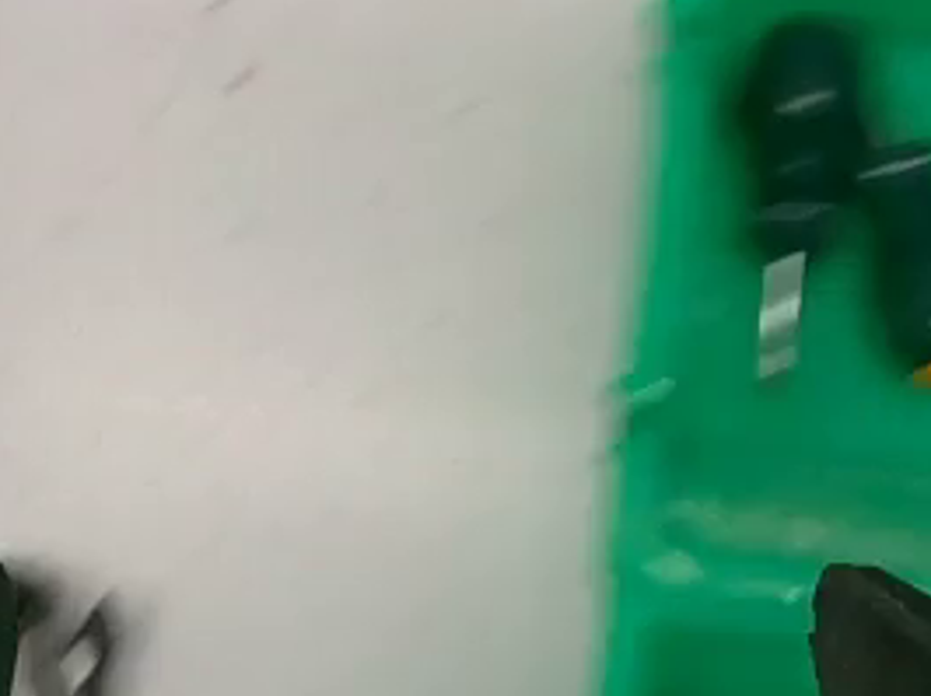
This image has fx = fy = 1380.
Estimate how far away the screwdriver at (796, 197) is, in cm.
33.8
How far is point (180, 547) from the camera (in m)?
0.407
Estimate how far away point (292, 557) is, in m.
0.397
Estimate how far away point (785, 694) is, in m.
0.354
